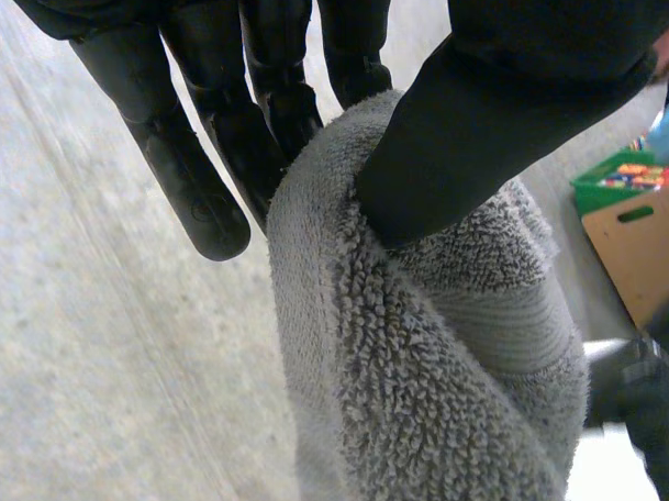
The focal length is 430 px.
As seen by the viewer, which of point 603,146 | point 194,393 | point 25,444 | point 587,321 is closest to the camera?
point 25,444

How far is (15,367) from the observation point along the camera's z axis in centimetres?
57.9

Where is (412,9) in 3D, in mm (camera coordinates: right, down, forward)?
(213, -659, 1171)

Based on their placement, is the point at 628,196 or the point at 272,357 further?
the point at 628,196

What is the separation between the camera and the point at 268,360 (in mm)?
744

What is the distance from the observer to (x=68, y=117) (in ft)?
2.295

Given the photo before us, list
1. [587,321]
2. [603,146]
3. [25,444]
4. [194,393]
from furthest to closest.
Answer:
[603,146]
[587,321]
[194,393]
[25,444]

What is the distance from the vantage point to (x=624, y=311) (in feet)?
4.217

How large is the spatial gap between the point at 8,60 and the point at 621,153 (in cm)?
173.9

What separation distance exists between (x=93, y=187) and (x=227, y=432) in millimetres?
446

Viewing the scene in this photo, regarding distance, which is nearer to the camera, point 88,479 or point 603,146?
point 88,479

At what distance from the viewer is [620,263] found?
122.4 centimetres

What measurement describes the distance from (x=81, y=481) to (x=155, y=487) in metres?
0.096

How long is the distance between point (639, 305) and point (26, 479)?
56.14 inches

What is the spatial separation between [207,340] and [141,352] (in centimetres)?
10.0

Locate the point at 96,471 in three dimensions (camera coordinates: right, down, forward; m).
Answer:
(-0.328, 0.305, 0.588)

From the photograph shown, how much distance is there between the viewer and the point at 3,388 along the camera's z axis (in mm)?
567

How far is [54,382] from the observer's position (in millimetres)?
594

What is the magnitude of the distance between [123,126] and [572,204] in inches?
48.93

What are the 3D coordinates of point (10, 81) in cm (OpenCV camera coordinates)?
(-50.6, -26.4, 67.3)

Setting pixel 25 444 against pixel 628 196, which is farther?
pixel 628 196

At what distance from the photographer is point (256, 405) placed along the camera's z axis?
714 millimetres

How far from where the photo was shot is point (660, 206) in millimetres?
1120
